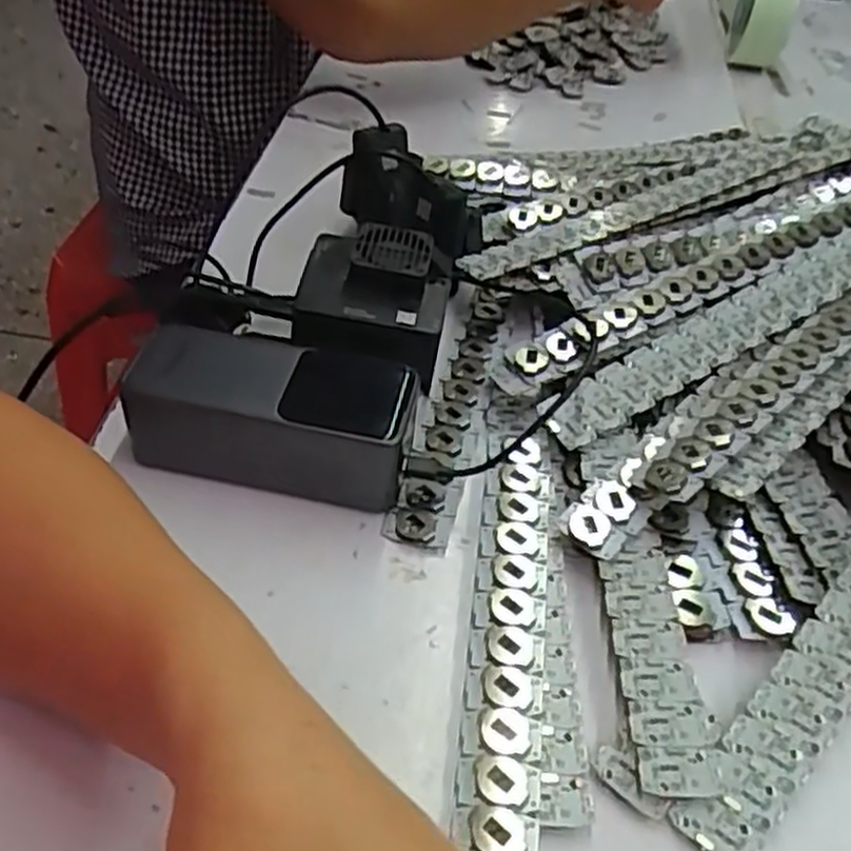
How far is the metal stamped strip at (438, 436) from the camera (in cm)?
42.4
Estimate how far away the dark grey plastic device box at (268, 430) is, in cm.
38.7
